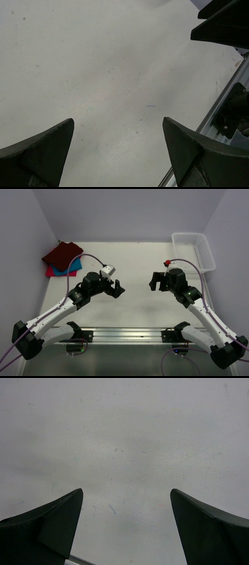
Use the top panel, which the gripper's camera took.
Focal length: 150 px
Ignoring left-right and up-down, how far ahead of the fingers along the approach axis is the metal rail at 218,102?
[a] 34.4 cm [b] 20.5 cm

b

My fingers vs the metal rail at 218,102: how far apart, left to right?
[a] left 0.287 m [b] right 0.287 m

b

